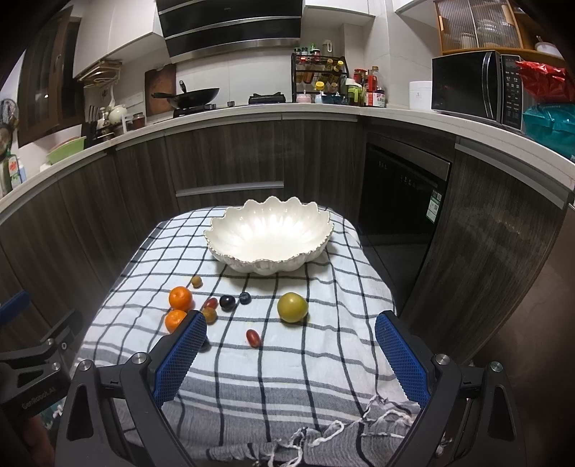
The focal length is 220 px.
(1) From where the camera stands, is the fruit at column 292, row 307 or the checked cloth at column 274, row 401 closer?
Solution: Going with the checked cloth.
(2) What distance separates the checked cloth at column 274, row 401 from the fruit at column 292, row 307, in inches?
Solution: Straight line: 5.6 inches.
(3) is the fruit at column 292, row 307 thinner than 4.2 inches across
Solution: yes
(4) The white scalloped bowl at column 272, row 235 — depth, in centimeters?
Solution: Looks like 55.4 centimeters.
